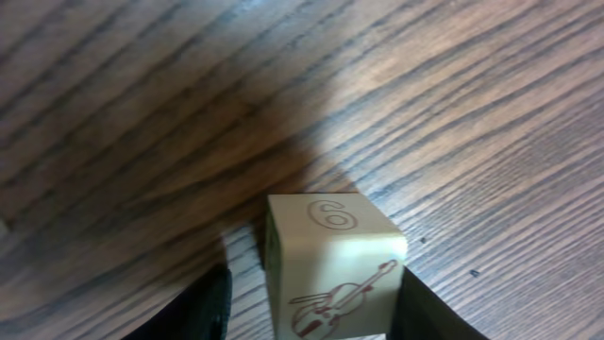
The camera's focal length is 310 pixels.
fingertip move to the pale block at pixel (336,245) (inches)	0 right, 1 up, 1 back
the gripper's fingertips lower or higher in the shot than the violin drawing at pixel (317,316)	higher
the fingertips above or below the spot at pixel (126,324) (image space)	above
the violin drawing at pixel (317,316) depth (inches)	3
